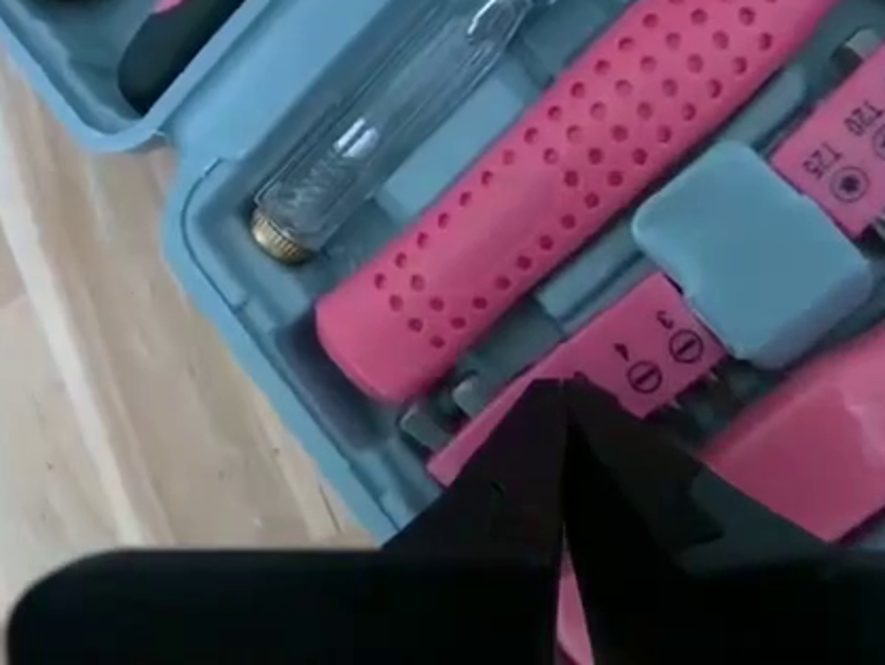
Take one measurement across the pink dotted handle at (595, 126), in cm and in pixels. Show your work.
Actual span ~ 1.9 cm
Opposite edges: (555, 84), (648, 183)
Span in the image = sqrt((648 - 555)**2 + (183 - 84)**2) = 136 px
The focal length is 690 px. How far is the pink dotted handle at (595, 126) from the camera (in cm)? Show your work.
Distance from the camera = focal length * actual span / span in the image = 690 * 1.9 / 136 = 9.6 cm
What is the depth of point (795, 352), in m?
0.10
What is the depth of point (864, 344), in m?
0.09
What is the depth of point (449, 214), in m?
0.10
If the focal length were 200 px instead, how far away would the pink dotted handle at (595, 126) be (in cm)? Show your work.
Distance from the camera = focal length * actual span / span in the image = 200 * 1.9 / 136 = 2.8 cm
